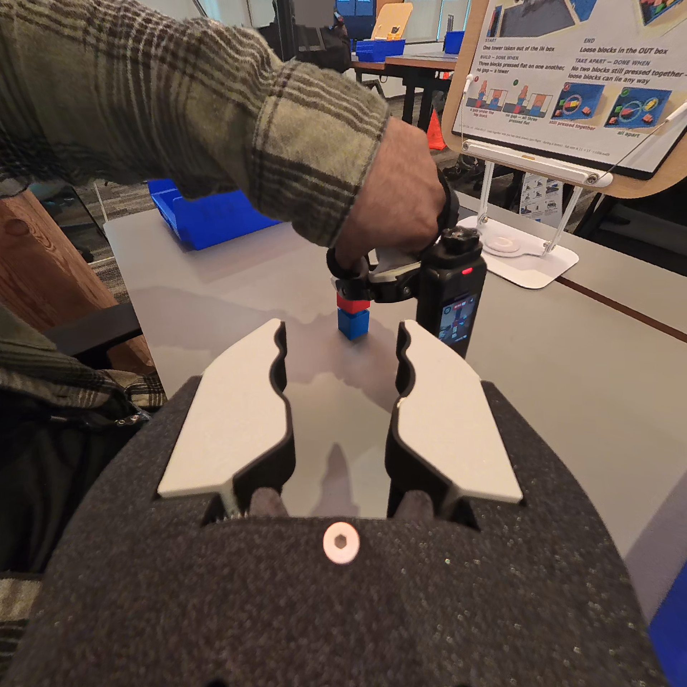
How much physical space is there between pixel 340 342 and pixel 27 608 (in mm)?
341

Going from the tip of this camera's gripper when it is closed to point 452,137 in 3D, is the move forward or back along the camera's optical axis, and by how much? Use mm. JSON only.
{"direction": "forward", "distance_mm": 346}

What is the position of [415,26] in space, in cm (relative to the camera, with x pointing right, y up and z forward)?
(122.7, 540.0, 490.7)

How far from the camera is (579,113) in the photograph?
0.360m

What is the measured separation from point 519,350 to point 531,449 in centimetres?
36.0

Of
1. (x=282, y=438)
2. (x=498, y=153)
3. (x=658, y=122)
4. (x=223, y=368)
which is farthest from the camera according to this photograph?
(x=498, y=153)

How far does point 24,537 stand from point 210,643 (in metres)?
0.307

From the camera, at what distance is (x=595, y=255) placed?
525mm

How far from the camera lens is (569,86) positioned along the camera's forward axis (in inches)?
14.14

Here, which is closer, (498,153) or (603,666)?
(603,666)

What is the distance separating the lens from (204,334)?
0.408m

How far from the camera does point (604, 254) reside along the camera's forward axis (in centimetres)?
52.7

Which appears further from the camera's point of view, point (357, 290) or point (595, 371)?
point (595, 371)

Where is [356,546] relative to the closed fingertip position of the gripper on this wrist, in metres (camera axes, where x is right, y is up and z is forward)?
(0.002, -0.044, -0.094)

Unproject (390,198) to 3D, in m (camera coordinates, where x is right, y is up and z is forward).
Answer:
(0.031, 0.096, 0.191)

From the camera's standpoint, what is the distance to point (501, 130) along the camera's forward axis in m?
0.431

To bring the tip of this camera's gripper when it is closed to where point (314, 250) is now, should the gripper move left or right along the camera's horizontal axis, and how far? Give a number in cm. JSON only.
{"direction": "left", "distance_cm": 5.5}

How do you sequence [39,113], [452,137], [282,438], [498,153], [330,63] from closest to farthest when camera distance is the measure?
[282,438] < [39,113] < [498,153] < [452,137] < [330,63]

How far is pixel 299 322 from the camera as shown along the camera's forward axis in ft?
1.385

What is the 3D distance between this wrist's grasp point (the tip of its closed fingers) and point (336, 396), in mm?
206

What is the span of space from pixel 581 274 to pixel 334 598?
62.1 cm

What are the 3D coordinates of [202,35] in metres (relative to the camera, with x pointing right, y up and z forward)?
(-0.077, 0.168, 0.158)

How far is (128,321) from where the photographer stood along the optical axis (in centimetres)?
49.7

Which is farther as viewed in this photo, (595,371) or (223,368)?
(595,371)

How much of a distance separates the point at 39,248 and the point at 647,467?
3.472 ft

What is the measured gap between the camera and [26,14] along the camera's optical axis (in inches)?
6.19

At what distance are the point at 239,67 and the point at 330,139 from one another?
0.061m
